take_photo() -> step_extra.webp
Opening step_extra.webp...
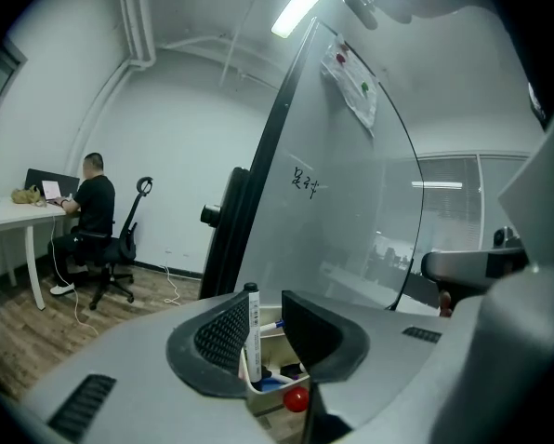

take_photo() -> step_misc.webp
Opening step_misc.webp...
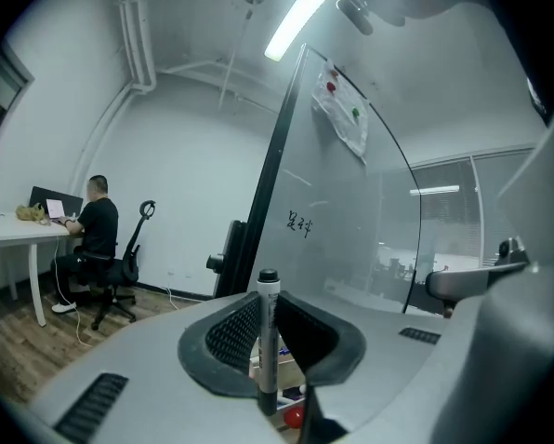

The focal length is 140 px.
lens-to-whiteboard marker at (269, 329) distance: 9.5 centimeters
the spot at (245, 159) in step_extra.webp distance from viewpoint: 194.1 centimeters
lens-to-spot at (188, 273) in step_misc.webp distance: 167.8 centimeters
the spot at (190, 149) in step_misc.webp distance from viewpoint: 164.9 centimeters
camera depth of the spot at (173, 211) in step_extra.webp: 156.9 centimeters
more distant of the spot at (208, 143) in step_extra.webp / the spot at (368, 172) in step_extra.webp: the spot at (208, 143) in step_extra.webp
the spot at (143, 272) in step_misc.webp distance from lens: 136.9 centimeters
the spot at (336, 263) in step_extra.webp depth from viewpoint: 25.2 centimeters
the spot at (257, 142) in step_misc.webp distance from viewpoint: 214.0 centimeters
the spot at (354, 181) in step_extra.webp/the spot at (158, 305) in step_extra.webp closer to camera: the spot at (354, 181) in step_extra.webp
